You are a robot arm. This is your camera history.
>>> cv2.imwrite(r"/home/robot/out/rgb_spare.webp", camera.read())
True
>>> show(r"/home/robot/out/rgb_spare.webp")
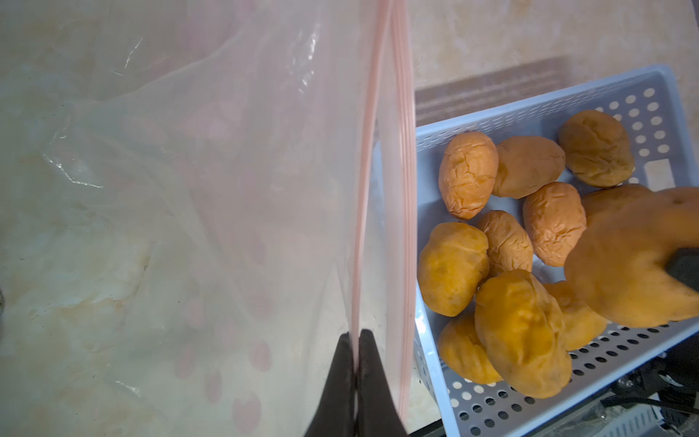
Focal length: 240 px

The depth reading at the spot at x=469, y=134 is 23.1 centimetres.
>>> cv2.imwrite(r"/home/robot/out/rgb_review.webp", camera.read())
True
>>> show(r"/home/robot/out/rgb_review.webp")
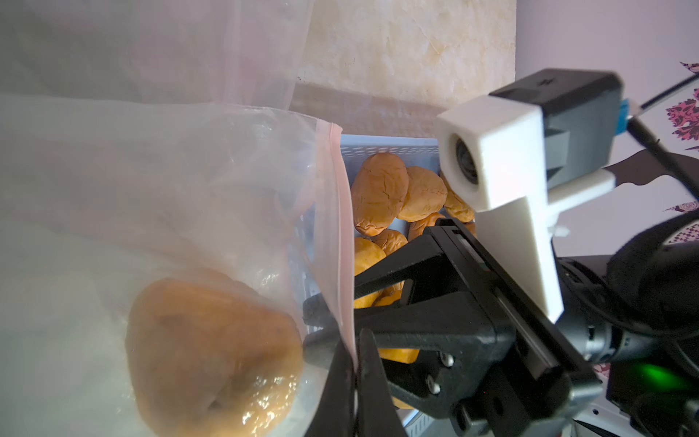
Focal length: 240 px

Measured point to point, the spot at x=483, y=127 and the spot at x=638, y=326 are 13.3 centimetres apart.
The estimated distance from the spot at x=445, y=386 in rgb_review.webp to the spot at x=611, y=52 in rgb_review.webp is 73.5 centimetres.
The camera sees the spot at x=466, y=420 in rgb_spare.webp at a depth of 22.1 centimetres.
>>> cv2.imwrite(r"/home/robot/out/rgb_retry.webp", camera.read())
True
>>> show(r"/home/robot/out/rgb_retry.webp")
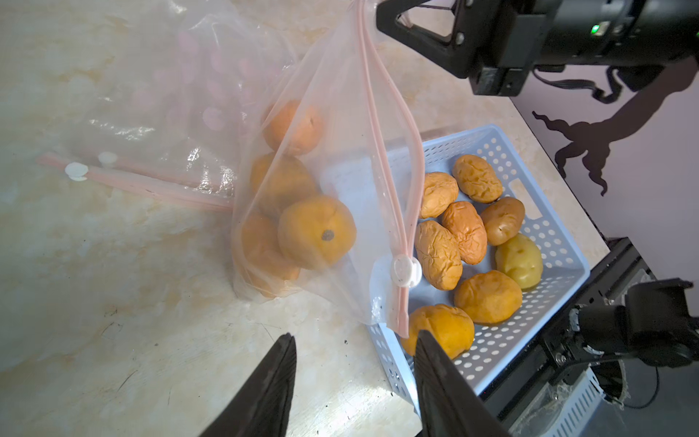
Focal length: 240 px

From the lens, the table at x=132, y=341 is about 22.8 centimetres away.
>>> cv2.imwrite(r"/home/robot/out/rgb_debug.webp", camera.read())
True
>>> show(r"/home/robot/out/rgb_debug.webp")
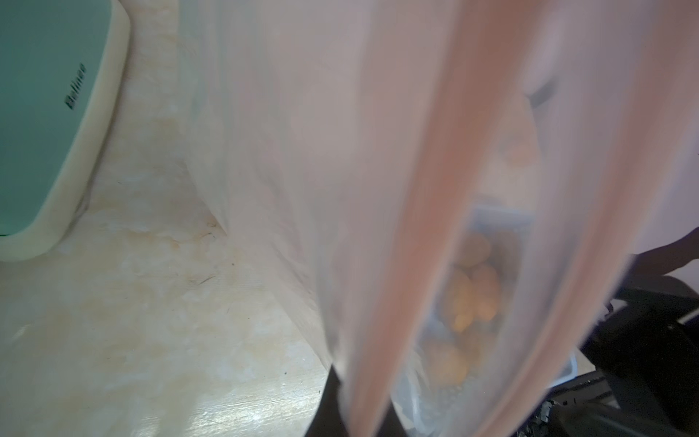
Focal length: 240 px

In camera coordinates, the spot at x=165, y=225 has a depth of 26.8 centimetres.
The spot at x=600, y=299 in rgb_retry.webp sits 44.5 centimetres from the camera.
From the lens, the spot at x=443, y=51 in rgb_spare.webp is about 29.7 centimetres away.
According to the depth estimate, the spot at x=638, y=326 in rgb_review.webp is 11.9 centimetres from the camera.
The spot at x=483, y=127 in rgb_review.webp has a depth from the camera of 7.7 centimetres.
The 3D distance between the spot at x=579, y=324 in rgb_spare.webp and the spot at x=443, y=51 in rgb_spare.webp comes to 31.5 centimetres.
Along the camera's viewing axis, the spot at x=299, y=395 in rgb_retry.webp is 25.4 centimetres out.
